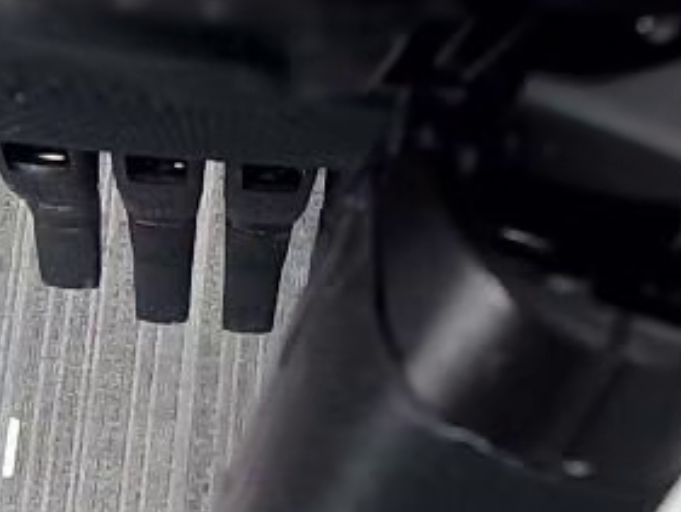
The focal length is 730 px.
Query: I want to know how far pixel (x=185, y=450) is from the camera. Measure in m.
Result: 0.588 metres
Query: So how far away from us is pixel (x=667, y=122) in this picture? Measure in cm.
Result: 5.5 centimetres
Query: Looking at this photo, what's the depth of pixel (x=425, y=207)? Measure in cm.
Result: 5.1 centimetres
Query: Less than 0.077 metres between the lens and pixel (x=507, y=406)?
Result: Yes
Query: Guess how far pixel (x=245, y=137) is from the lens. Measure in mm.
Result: 73 millimetres
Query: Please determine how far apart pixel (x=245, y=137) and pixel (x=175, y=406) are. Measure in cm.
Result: 56.0 centimetres
